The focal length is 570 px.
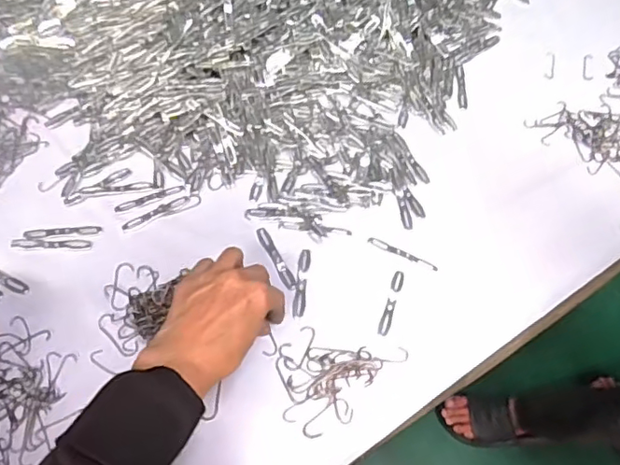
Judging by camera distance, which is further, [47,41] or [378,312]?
[47,41]

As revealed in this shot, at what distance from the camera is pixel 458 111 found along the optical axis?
0.657 meters

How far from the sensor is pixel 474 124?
64.9cm

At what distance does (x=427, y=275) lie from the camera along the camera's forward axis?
1.759ft

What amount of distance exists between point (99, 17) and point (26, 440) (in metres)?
0.439

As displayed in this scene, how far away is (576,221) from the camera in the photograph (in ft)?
1.920

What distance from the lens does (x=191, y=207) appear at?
21.65 inches

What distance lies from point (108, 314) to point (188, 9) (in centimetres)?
33.3

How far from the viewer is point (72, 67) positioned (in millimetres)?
603

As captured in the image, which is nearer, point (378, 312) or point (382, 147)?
point (378, 312)

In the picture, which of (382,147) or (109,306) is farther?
(382,147)

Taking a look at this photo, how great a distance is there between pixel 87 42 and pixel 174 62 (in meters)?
0.100

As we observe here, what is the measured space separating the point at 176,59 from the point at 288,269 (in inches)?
10.18

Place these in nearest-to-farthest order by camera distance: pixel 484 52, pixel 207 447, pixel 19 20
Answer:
pixel 207 447 → pixel 19 20 → pixel 484 52

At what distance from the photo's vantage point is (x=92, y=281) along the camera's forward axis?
49.5 cm

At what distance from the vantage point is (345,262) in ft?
1.761

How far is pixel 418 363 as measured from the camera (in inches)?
19.24

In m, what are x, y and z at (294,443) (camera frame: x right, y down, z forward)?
(-0.013, 0.166, 0.443)

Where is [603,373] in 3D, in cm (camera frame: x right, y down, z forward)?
(67.9, 33.1, 135.9)

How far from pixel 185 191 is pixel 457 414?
3.010 feet

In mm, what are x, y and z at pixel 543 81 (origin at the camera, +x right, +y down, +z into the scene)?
(273, -176, 699)

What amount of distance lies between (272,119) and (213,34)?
11.0 cm

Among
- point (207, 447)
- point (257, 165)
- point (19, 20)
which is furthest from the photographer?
point (19, 20)
